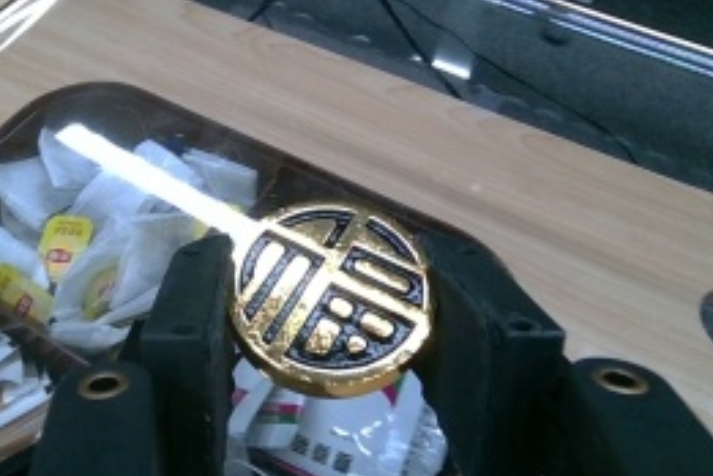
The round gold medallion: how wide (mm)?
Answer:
About 29 mm.
